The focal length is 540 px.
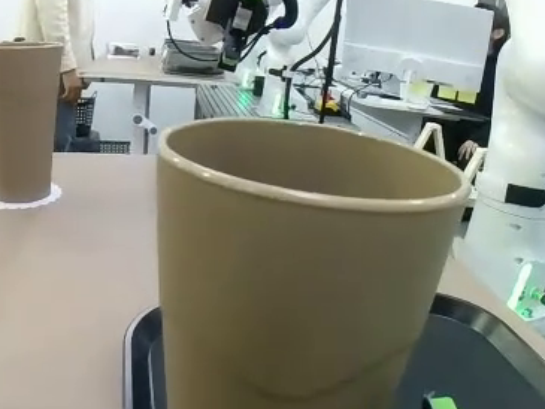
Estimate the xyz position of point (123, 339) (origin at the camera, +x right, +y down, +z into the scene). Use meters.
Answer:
(-0.094, 0.083, 0.323)

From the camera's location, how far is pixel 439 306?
1.270 feet

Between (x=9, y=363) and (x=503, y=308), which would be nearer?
(x=9, y=363)

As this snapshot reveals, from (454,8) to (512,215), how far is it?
1719 millimetres

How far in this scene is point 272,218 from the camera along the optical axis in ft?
0.363

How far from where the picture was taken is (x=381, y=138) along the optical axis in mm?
179

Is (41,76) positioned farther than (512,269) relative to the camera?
No

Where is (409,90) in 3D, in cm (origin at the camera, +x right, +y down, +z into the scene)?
(57.2, -48.3, 219.1)

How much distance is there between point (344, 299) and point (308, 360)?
0.019m

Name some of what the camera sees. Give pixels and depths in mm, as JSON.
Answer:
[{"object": "cup", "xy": [296, 351], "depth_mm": 122}]

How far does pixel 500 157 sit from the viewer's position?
0.652 meters

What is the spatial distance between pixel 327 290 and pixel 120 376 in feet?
0.702

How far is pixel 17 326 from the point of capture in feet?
1.043

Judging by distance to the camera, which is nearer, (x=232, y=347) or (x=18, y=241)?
(x=232, y=347)

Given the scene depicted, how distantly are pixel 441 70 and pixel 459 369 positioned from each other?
6.792 feet

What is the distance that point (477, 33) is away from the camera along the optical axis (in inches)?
82.85

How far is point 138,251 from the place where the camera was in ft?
1.476

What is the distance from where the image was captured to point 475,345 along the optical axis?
34.9cm
